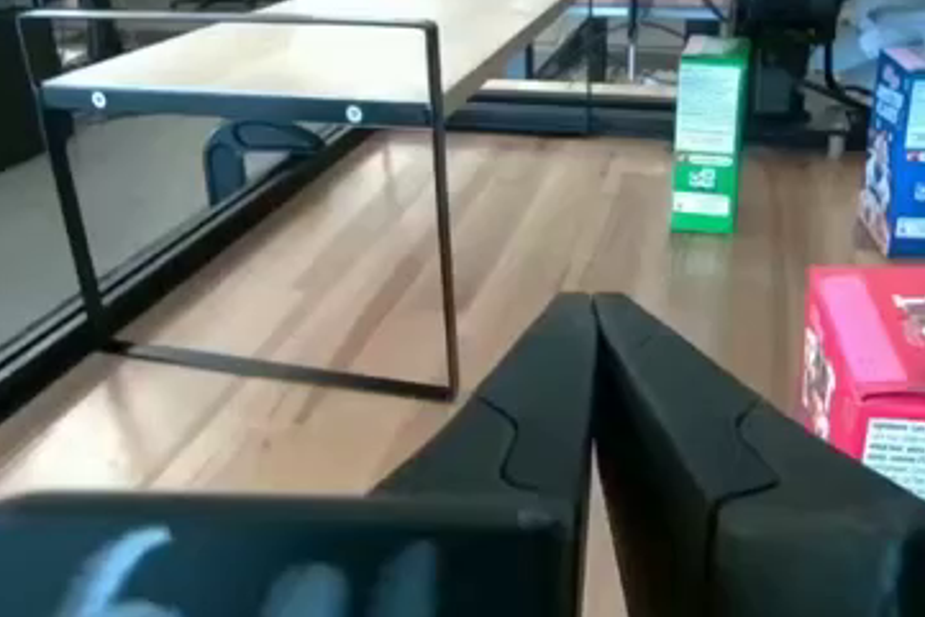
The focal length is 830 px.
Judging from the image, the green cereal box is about 13 centimetres long.
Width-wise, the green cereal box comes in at 4 centimetres.
